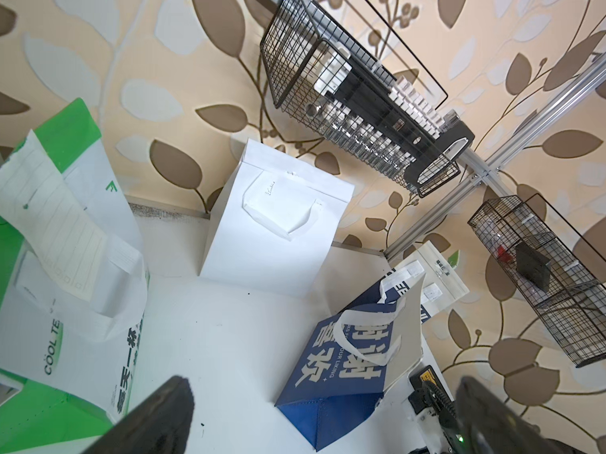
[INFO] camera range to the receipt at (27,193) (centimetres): 18.7
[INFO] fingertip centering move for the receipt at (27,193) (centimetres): left by 20.7, then up by 3.0
